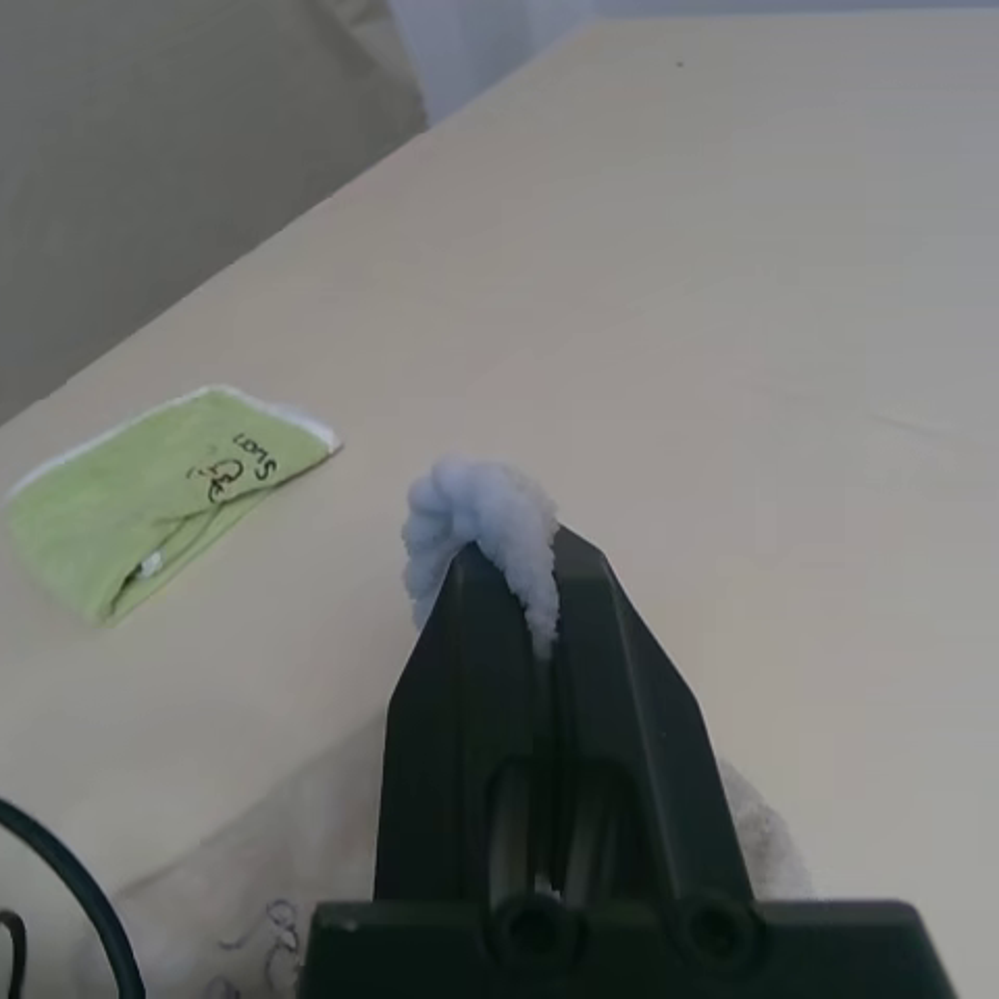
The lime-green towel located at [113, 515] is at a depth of 0.470 m.
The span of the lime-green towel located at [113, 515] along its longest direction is 0.166 m.
